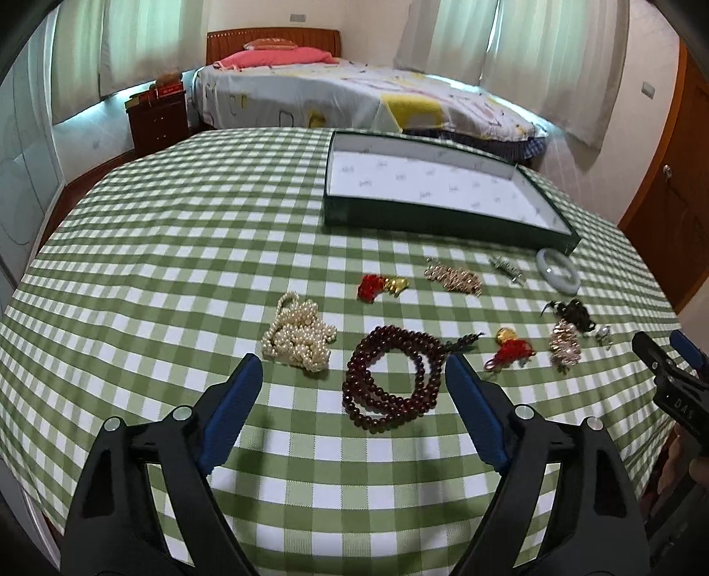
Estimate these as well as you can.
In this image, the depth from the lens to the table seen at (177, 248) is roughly 21.7 cm.
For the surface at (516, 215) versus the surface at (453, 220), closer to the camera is the surface at (453, 220).
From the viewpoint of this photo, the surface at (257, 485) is 10.9 cm away.
